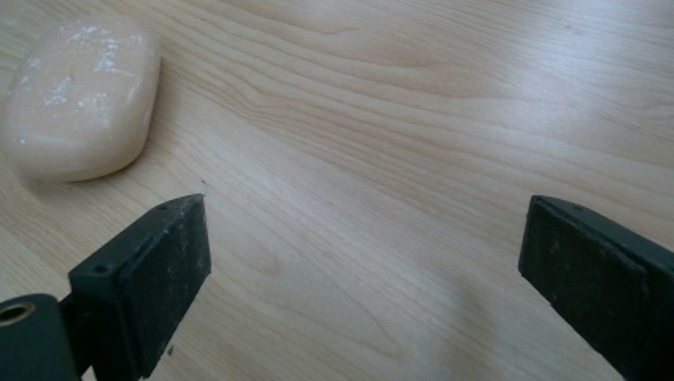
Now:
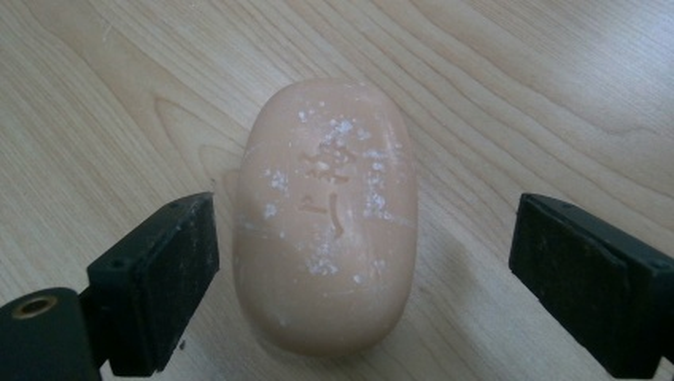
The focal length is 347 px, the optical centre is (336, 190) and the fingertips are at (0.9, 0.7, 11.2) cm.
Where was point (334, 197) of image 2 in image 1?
[74, 64]
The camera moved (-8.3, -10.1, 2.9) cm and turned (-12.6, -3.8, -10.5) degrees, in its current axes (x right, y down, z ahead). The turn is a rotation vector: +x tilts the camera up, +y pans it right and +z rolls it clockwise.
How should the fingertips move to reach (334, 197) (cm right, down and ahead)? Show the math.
In image 1: (74, 64)
Lens distortion: small
Corrected for the turn = (74, 64) rotated by (12.6, 3.8, 10.5) degrees = (114, -72)
Parallax in y = -72 - 197 = -269 px
Pixels from centre = -72 - 190 = -262 px
Depth = (focal length * move down - pixels from centre * move ahead) / parallax = (347 * (-10.1) - (-262) * 2.9) / (-269) = (-3504.7 - (-759.8)) / (-269) = -2744.9 / (-269) = 10.2 cm
Right of the camera = (x - centre x) * depth / focal length = (334 - 336) * 10.2 / 347 = -0.1 cm
Down from the camera = (y - centre y) * depth / focal length = (197 - 190) * 10.2 / 347 = 0.2 cm
Offset = (right, down, depth) - fingertips = (-0.1, 0.2, 10.2) - (0.9, 0.7, 11.2) = (-1.0, -0.5, -1.0) cm
Would closing now pinch that exact spot? yes
